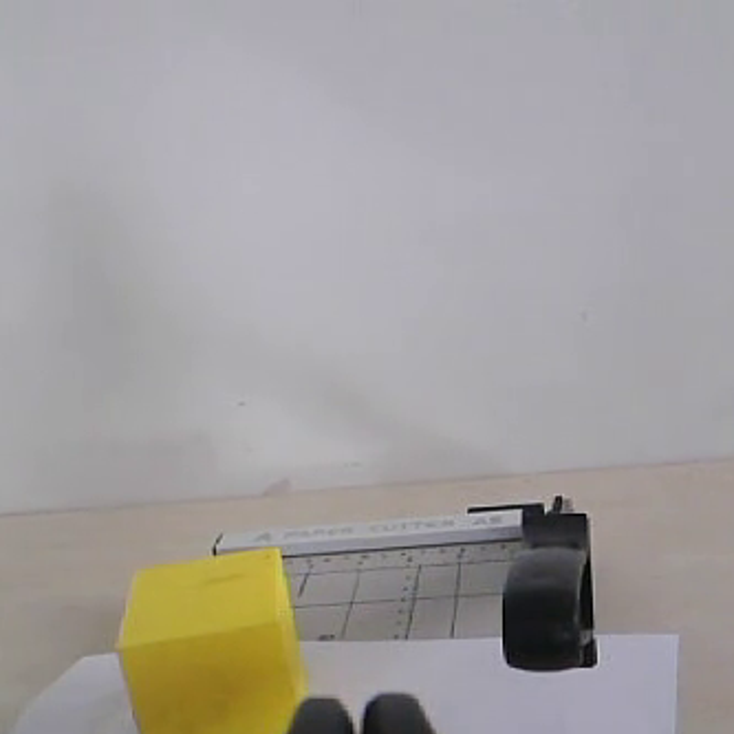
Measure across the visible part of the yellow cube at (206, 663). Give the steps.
True size ≈ 6.3 cm
Edges: (127, 678), (298, 647)
Apparent size = √((298 - 127)² + (678 - 647)²) = 174 px
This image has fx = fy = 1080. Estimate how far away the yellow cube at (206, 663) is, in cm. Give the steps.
Depth = focal length · true size / apparent size = 1080 · 6.3 / 174 = 39.1 cm
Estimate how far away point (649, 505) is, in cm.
62.8
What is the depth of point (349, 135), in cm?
61.8
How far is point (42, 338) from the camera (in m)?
0.713
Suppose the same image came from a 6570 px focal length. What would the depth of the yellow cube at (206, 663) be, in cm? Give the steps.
Depth = focal length · true size / apparent size = 6570 · 6.3 / 174 = 237.9 cm
